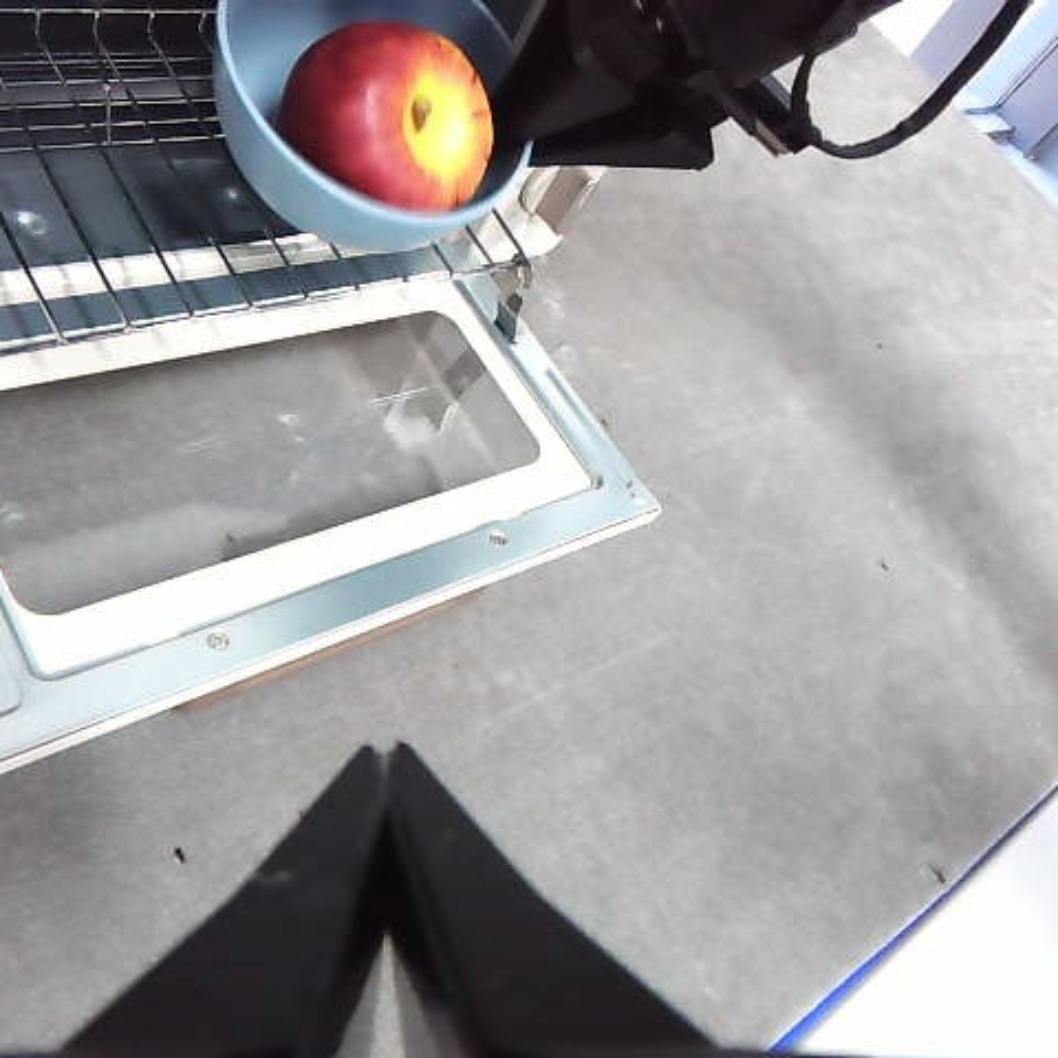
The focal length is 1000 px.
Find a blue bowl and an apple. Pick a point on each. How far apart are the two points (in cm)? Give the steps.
Blue bowl: pixel (265, 34), depth: about 37.0 cm
Apple: pixel (386, 111), depth: about 34.0 cm
Gap across the image: about 6.1 cm
Depth gap = 37.0 - 34.0 = 3.0 cm
Straight-line distance = sqrt(gap across the image^2 + depth gap^2) = sqrt(6.1^2 + 3.0^2) = 6.8 cm
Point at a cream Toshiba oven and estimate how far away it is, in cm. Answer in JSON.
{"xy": [162, 441], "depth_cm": 41.0}
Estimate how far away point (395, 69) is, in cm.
33.9
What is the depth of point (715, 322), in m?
0.594
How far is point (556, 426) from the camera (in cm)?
43.9
